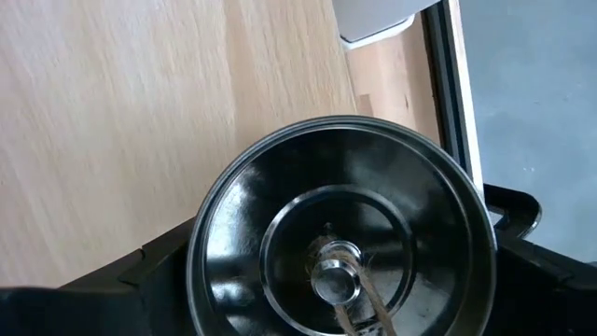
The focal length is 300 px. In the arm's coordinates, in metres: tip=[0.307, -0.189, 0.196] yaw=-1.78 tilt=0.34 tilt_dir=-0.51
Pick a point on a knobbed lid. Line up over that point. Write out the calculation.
Knobbed lid: pixel (341, 245)
Where the gripper would land: (333, 219)
Offset right in the image: about -0.004 m
Offset up in the image: about 0.001 m
Image right, in the arm's axes = (cos(yaw), sin(yaw)) = (cos(-1.78), sin(-1.78)) = (-0.208, -0.978)
Image up, in the arm's axes = (-sin(yaw), cos(yaw)) = (0.978, -0.208)
Move = offset right * image right + offset up * image up = -0.004 * (-0.208, -0.978) + 0.001 * (0.978, -0.208) = (0.002, 0.004) m
Target = tip + move = (0.307, -0.189) + (0.002, 0.004) = (0.309, -0.185) m
Length of the move = sqrt(0.002^2 + 0.004^2) = 0.004 m
Lined up before the move (within 0.02 m)? 0.004 < 0.02, so yes
